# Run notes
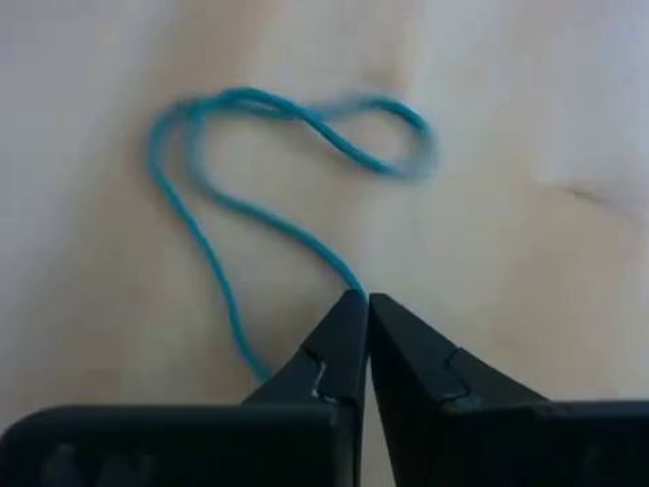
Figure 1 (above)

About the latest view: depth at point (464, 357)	7 cm.
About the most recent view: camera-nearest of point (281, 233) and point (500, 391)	Point (500, 391).
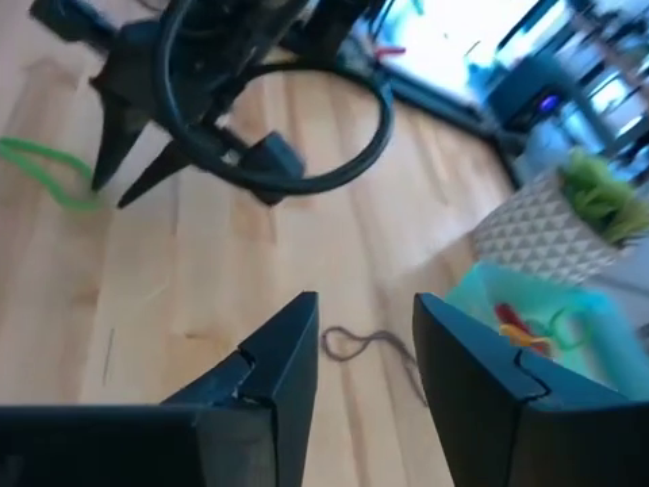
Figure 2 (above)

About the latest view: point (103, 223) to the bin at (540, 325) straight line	49 cm.
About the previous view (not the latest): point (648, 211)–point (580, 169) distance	2 cm.
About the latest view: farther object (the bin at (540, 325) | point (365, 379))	The bin at (540, 325).
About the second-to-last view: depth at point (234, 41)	12 cm.
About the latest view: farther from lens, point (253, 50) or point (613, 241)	Point (613, 241).
